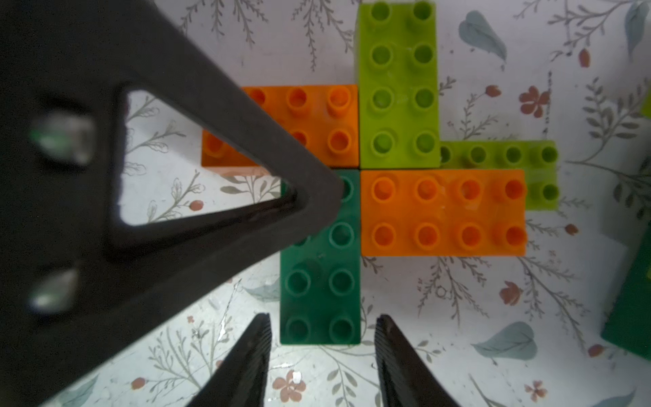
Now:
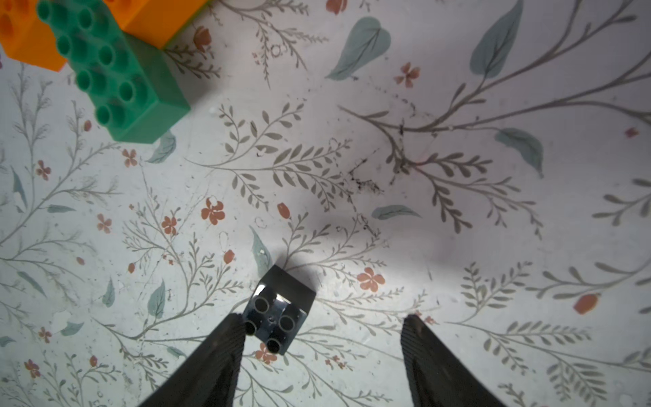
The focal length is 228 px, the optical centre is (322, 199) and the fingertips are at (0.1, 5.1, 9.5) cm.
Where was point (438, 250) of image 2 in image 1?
out of view
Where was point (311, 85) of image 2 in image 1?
[456, 342]
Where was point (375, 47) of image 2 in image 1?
[522, 351]
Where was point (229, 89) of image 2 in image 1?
[378, 289]
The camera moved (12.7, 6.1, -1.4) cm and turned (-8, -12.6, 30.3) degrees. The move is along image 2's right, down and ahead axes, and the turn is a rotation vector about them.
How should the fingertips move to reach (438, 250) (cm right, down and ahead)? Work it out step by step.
In image 1: out of view, so can't triangulate
Depth by eye ≈ 12.3 cm
Right of the camera ≈ 6.2 cm
Down from the camera ≈ 2.6 cm
Offset = (right, down, depth) − fingertips = (6.2, 2.6, 12.3) − (0.1, 5.1, 9.5) = (6.1, -2.5, 2.8) cm
Would closing now pinch that exact spot? no
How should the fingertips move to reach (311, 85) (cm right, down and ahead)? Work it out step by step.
In image 1: (456, 342)
Lens distortion: small
Corrected for the turn = (456, 342) rotated by (8, 12.6, -30.3) degrees = (580, 216)
Disparity in x = 580 − 311 = 269 px
Pixels from centre = 580 − 322 = 258 px
Depth = (focal length × move right − pixels from centre × move ahead) ÷ disparity = (228 × 12.7 − 258 × (-1.4)) ÷ 269 = (2895.6 − (-361.2)) ÷ 269 = 3256.8 ÷ 269 = 12.1 cm
Right of the camera ≈ -0.6 cm
Down from the camera ≈ -5.6 cm
Offset = (right, down, depth) − fingertips = (-0.6, -5.6, 12.1) − (0.1, 5.1, 9.5) = (-0.7, -10.7, 2.6) cm
Would closing now pinch that exact spot? no
